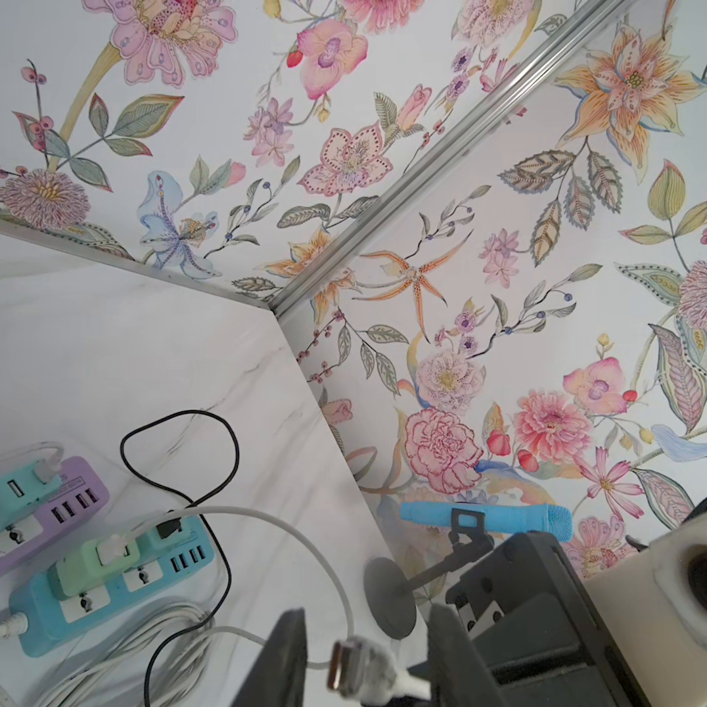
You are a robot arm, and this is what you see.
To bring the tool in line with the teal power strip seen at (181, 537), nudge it left.
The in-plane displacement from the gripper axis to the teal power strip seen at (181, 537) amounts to 159 mm left and 189 mm down.
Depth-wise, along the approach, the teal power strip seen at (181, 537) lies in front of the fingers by 217 mm.
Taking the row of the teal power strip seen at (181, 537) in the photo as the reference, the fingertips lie below it.
